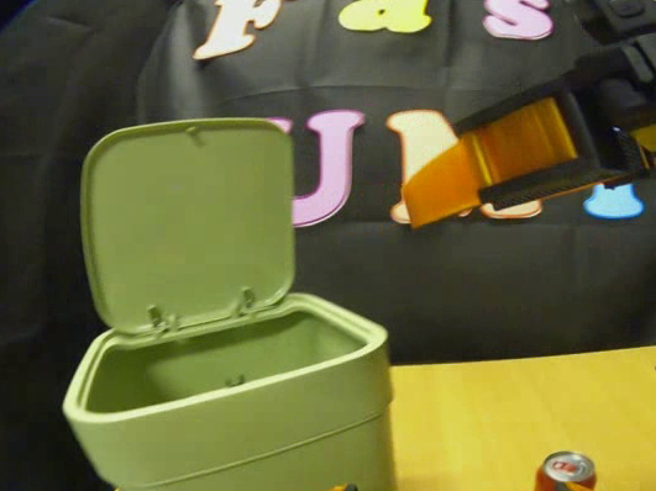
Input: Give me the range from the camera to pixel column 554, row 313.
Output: Close to 0.774 m.
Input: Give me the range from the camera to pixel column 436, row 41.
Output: Close to 0.819 m.
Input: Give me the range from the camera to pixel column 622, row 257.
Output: Close to 0.735 m.
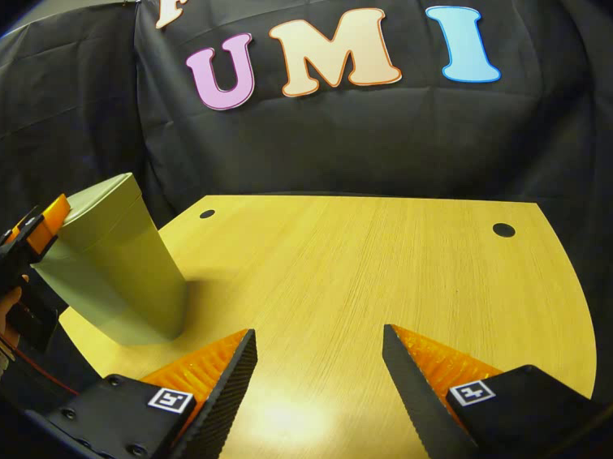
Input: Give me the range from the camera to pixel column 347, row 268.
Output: Close to 0.458 m.
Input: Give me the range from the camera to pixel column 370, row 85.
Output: Close to 0.605 m.
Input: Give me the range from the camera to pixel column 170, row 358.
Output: Close to 0.335 m.
